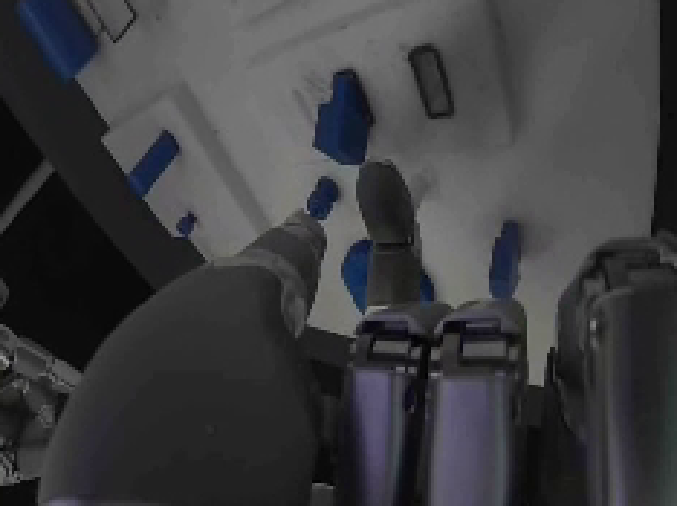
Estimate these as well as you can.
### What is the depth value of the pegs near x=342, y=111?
14.3 centimeters

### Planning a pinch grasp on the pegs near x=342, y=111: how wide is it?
2.1 centimeters

